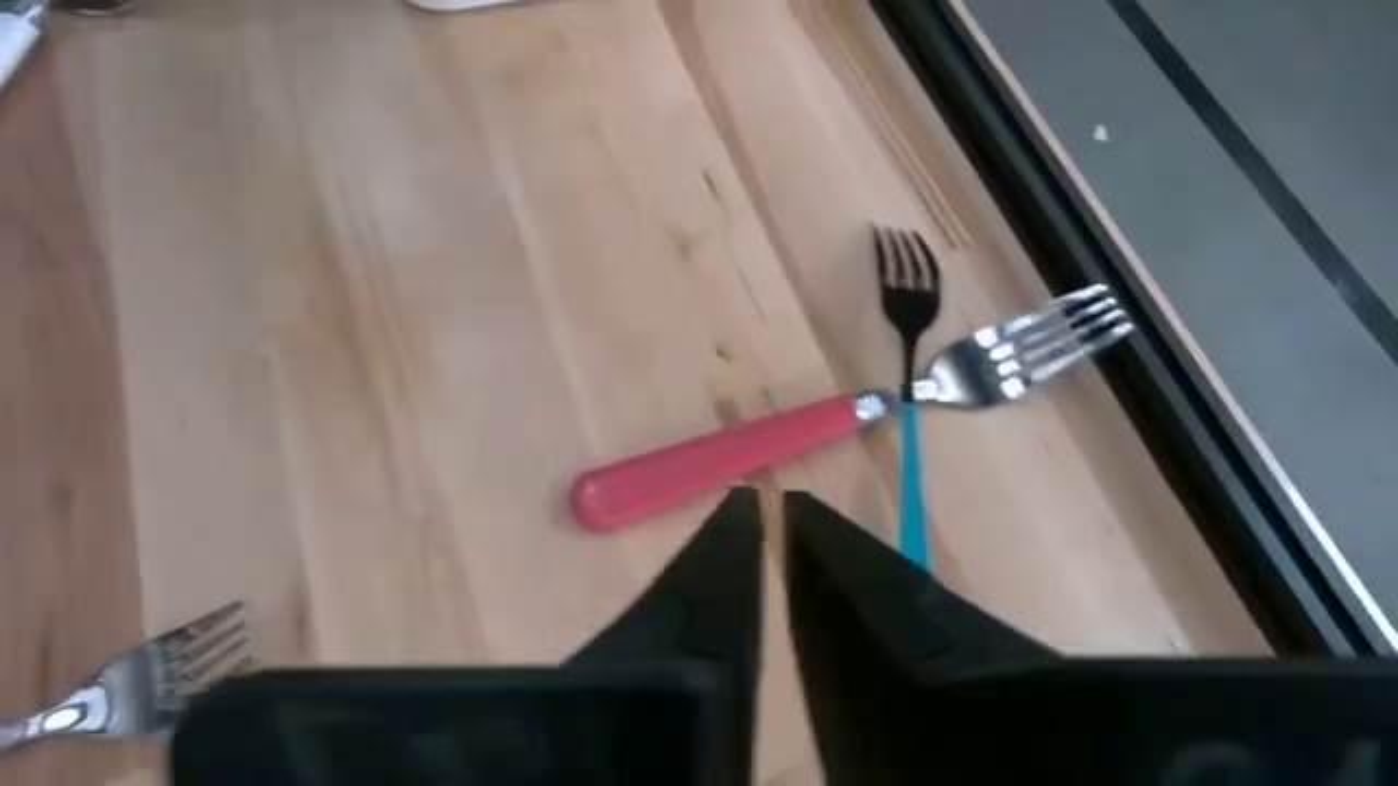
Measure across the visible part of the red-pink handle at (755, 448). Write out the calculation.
Real span ≈ 9.9 cm
Edges: (572, 510), (860, 414)
Span in the image = √((860 - 572)² + (510 - 414)²) = 304 px
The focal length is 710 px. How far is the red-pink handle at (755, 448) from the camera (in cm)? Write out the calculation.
Distance from the camera = focal length × real span / span in the image = 710 × 9.9 / 304 = 23.1 cm
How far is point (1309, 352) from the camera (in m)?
1.345
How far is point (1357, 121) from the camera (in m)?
1.589
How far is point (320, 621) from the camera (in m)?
0.204
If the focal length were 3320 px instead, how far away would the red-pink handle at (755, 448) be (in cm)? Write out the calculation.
Distance from the camera = focal length × real span / span in the image = 3320 × 9.9 / 304 = 108.1 cm
